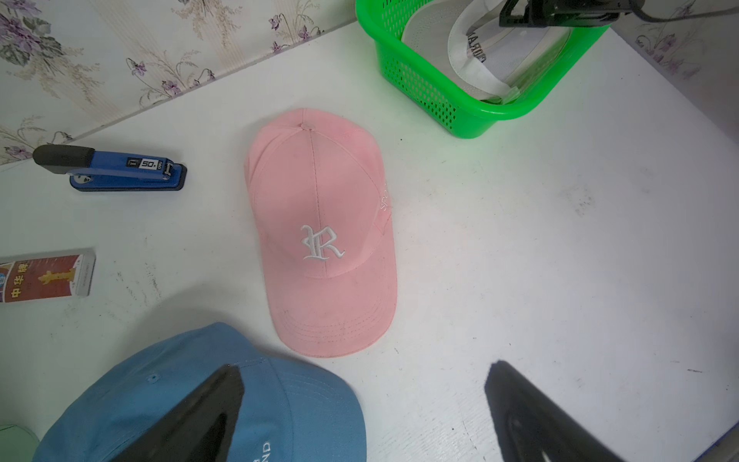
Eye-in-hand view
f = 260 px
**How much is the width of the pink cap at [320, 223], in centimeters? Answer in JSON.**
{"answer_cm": 16.6}

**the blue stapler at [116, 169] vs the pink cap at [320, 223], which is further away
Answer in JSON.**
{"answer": "blue stapler"}

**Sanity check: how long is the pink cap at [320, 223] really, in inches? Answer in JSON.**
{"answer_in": 10.0}

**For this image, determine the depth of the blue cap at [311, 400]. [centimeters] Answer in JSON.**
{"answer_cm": 26.7}

